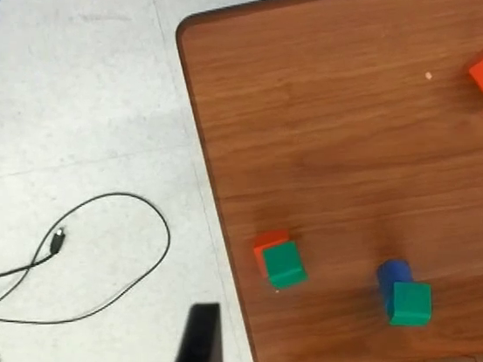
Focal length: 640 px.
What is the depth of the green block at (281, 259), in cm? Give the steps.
True size ~ 3.8 cm
Endpoints: (276, 245), (291, 286)
Size in pixels = sqrt((291 - 276)**2 + (286 - 245)**2) = 44 px
Depth = focal length * true size / size in pixels = 640 * 3.8 / 44 = 55.3 cm
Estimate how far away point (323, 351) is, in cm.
63.7
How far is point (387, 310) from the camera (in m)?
0.56
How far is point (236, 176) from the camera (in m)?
0.56
